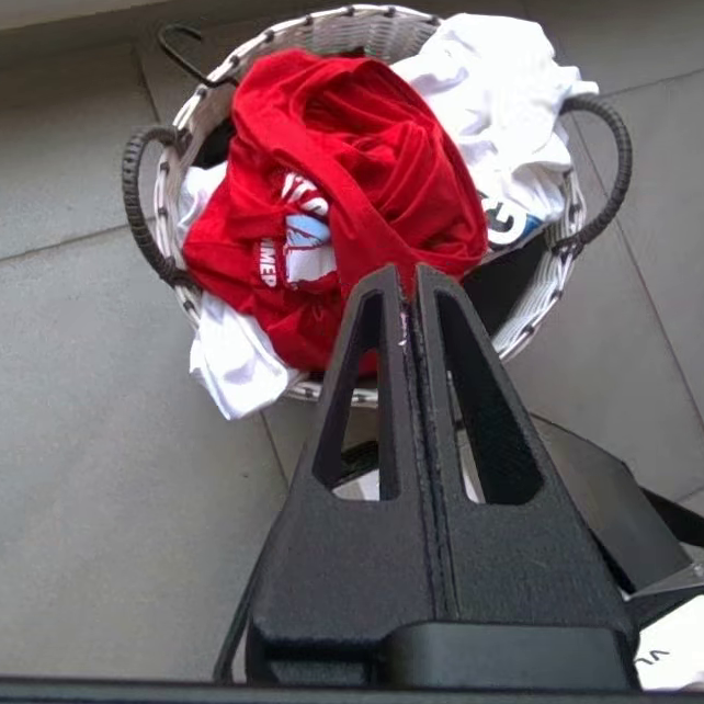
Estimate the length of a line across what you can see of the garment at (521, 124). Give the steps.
Real size ≈ 20.1 cm
Endpoints: (461, 14), (565, 206)
Size in pixels = √((565 - 461)² + (206 - 14)²) = 218 px
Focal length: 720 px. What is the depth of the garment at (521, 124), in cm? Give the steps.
Depth = focal length · real size / size in pixels = 720 · 20.1 / 218 = 66.4 cm
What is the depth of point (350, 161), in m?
0.53
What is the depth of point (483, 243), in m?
0.58
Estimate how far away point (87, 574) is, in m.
0.84
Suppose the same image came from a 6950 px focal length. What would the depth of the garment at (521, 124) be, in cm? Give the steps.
Depth = focal length · real size / size in pixels = 6950 · 20.1 / 218 = 640.8 cm
